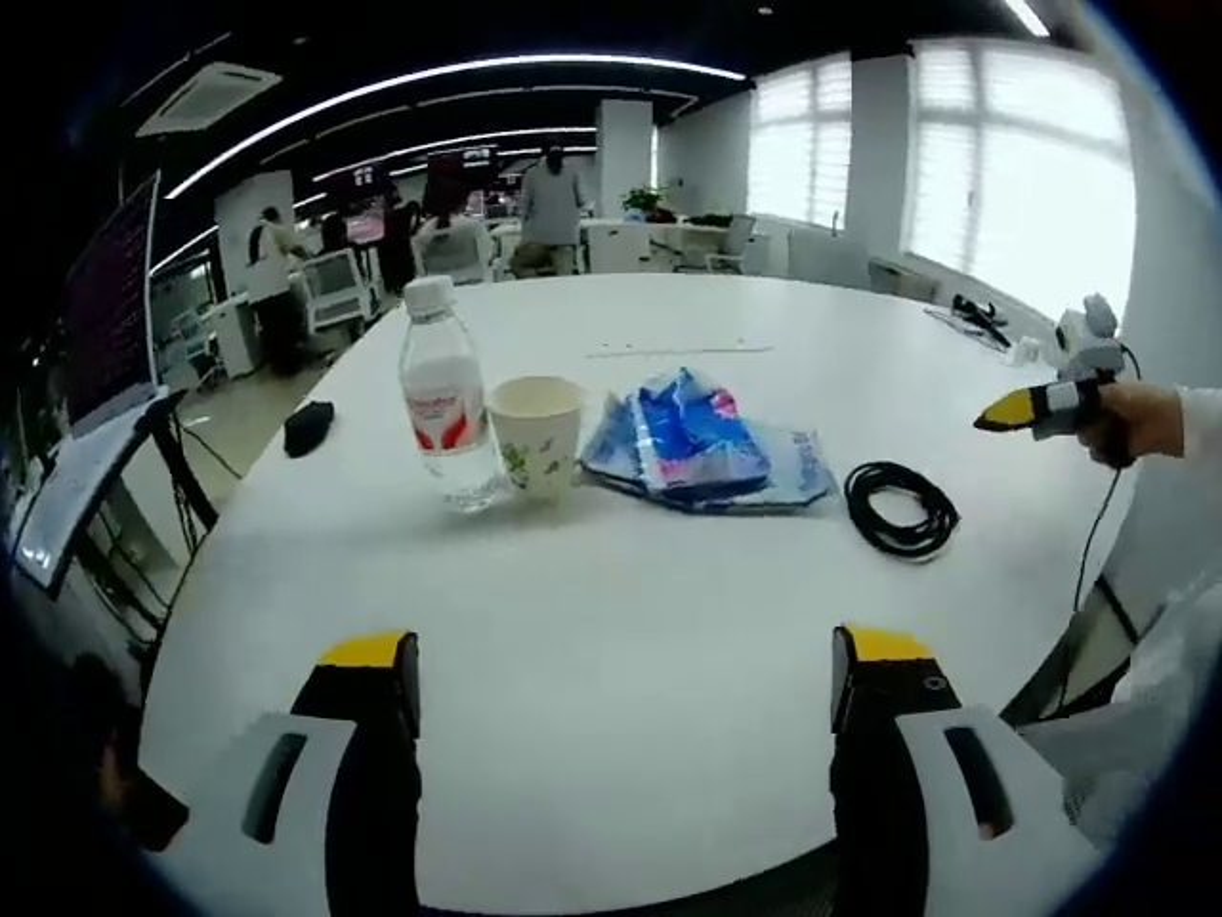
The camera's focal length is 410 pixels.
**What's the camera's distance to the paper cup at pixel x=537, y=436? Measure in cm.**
27.3

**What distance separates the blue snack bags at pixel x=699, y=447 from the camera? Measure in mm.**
322

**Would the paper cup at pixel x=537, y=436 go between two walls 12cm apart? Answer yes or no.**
yes

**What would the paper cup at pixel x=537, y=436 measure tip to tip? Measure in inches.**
3.6

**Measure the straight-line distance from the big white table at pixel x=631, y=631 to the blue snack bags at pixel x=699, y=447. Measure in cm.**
15.7

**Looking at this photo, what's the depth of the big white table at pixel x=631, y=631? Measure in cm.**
22.7

